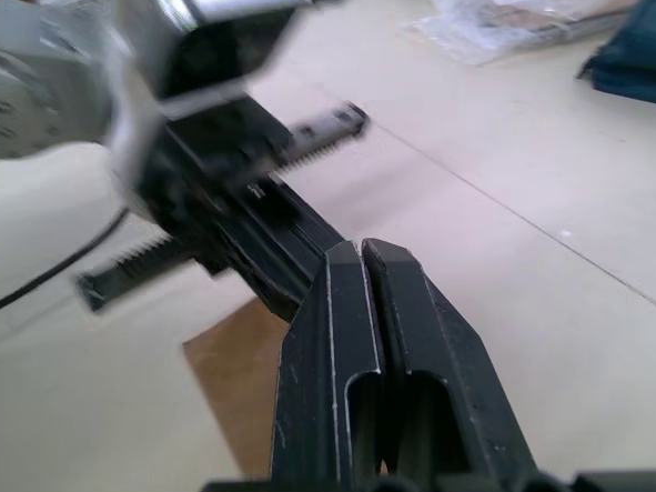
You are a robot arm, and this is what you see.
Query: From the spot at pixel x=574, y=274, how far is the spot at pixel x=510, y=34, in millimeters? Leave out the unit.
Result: 325
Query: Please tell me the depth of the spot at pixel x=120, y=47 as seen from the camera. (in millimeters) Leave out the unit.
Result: 122
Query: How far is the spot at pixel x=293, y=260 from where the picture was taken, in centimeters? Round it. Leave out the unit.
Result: 12
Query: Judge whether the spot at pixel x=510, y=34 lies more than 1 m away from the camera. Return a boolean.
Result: false
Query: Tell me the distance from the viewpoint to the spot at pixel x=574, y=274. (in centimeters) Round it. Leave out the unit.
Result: 25
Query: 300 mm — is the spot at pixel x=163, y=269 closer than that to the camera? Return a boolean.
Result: true
